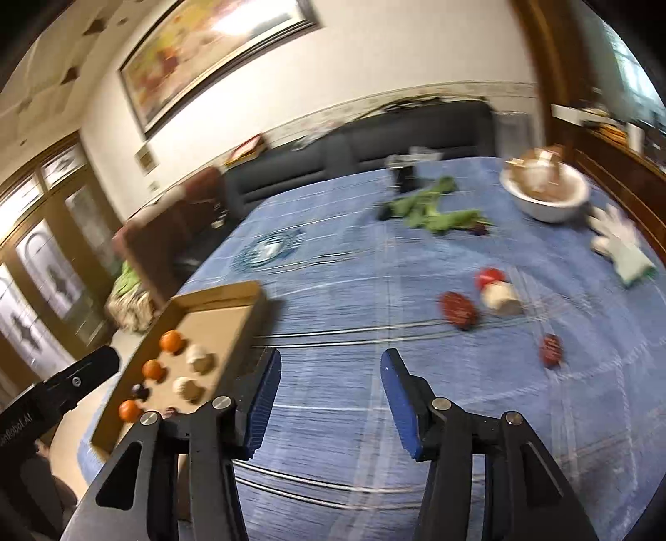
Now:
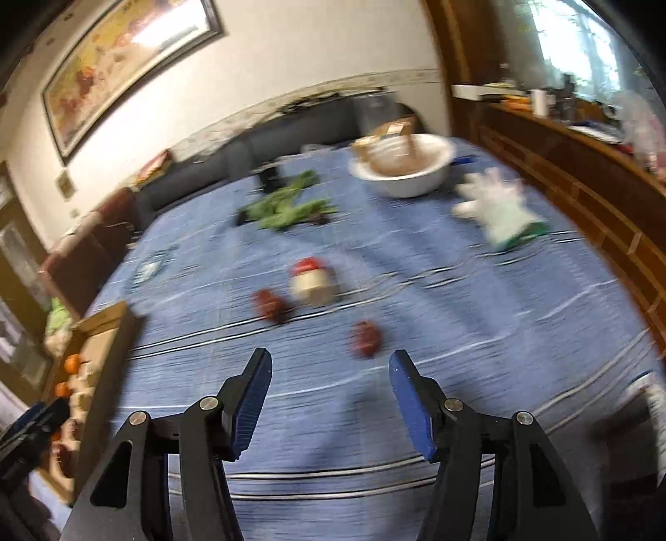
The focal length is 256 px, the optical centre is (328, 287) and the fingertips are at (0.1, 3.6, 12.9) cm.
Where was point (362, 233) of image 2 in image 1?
[524, 251]
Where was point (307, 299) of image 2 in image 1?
[497, 308]
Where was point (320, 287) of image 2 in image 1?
[511, 299]
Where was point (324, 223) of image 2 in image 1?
[482, 234]
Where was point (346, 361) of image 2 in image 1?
[536, 370]
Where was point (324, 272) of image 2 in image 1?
[510, 285]
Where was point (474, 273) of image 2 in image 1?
[611, 303]
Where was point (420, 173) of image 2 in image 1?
[567, 203]
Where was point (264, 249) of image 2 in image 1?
[427, 250]
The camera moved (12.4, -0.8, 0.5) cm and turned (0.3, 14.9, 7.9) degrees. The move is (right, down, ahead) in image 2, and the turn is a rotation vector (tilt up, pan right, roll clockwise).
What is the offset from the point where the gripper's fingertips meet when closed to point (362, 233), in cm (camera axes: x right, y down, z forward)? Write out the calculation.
Same point in image 1: (524, 251)
Lens distortion: too large to triangulate
Estimated depth ≈ 30.2 cm
Right of the camera ≈ 4.1 cm
Down from the camera ≈ -6.5 cm
From the fingertips = (right, down, depth) - fingertips = (4.1, -6.5, 30.2) - (0.1, 3.6, 12.9) = (4.0, -10.1, 17.3) cm
Between the fingers? no
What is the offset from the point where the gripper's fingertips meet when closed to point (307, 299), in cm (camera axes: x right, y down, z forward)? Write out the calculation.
Same point in image 1: (497, 308)
Lens distortion: too large to triangulate
Estimated depth ≈ 23.1 cm
Right of the camera = (x - centre x) * depth / focal length = (307 - 328) * 23.1 / 256 = -1.9 cm
Down from the camera = (y - centre y) * depth / focal length = (299 - 287) * 23.1 / 256 = 1.1 cm
From the fingertips = (right, down, depth) - fingertips = (-1.9, 1.1, 23.1) - (0.1, 3.6, 12.9) = (-2.0, -2.5, 10.2) cm
Between the fingers? no
